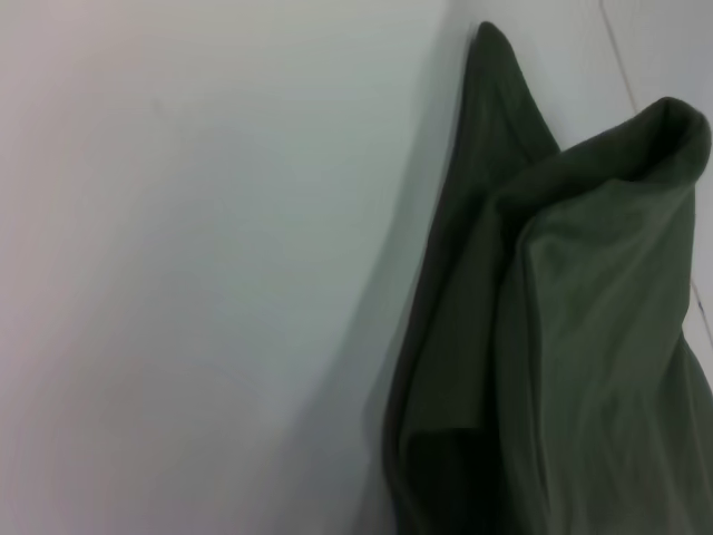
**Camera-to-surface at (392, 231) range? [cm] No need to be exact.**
22 centimetres

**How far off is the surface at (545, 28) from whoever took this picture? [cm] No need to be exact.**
30 centimetres

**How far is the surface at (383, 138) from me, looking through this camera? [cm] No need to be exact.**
21 centimetres

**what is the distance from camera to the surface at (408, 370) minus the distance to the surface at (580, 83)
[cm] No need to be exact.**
-11 centimetres

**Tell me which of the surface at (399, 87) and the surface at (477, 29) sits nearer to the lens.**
the surface at (399, 87)

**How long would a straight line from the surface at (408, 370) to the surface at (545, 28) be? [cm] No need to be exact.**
17 centimetres

